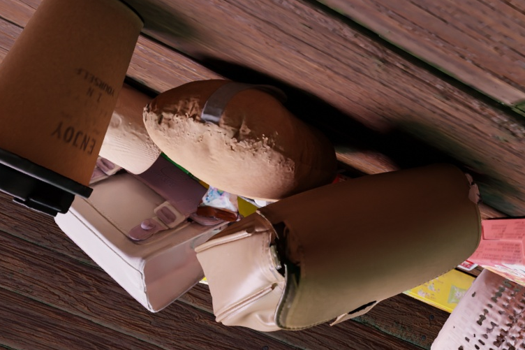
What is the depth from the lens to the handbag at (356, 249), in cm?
47.9
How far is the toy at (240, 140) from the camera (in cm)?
54.1
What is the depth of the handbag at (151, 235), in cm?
74.1
